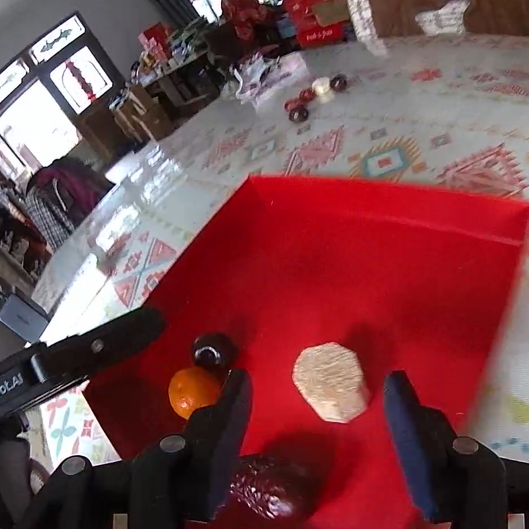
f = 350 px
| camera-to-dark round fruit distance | 0.203 m. |
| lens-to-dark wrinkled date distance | 0.131 m. |
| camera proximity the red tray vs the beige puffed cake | The beige puffed cake. |
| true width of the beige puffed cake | 0.031 m. |
